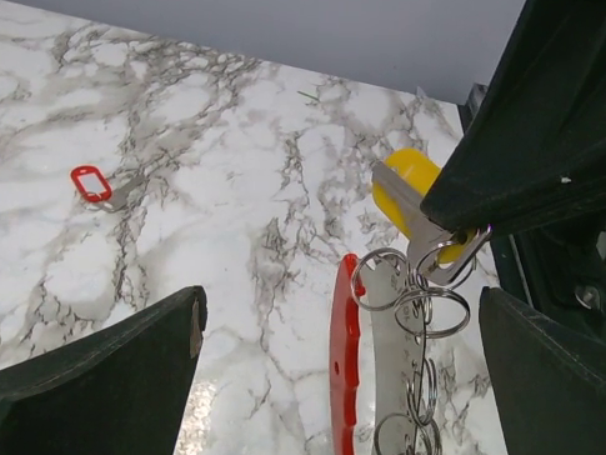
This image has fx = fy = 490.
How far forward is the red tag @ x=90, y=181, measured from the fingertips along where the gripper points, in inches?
8.6
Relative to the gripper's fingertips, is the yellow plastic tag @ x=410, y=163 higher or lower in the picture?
higher
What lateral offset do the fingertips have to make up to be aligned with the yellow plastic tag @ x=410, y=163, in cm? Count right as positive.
2.1
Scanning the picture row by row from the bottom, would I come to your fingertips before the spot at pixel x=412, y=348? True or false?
false
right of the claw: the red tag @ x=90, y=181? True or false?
false
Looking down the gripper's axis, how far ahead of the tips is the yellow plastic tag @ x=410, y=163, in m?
0.034
